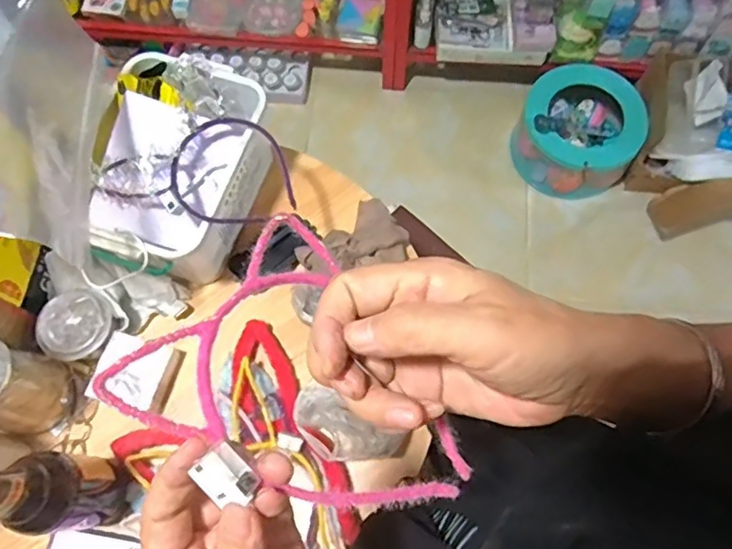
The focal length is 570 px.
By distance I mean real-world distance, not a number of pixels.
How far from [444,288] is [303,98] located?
4.560 feet

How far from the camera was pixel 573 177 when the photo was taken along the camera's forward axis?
143.0 centimetres

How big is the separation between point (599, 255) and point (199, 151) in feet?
3.494

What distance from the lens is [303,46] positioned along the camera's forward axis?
1480mm

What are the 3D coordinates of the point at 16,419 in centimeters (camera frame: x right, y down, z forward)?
(-35.1, 14.6, 57.7)

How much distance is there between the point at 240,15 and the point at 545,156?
0.834 metres

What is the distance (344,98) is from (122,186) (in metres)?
1.020

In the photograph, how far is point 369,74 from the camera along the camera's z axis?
5.096 ft

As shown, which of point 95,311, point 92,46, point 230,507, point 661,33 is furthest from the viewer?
point 661,33

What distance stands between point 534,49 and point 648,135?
12.94 inches

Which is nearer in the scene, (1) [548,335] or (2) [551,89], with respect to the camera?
(1) [548,335]

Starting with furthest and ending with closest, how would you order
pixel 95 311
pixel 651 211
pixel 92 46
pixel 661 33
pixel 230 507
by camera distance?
pixel 651 211 → pixel 661 33 → pixel 95 311 → pixel 92 46 → pixel 230 507

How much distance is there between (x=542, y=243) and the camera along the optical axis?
1.399 m

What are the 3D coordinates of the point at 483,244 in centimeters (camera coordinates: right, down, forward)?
(29.0, -7.4, 141.5)

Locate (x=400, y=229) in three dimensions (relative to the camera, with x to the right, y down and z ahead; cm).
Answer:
(4.1, -5.4, 68.7)

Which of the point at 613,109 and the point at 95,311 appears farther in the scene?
the point at 613,109

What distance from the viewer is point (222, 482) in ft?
0.765

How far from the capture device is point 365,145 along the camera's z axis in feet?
4.857

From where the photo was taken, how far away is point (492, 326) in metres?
0.224

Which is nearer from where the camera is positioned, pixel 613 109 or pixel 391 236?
pixel 391 236

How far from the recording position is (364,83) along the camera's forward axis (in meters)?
1.552

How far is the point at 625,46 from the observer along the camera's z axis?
53.16 inches

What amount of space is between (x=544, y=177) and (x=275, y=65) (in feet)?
2.551
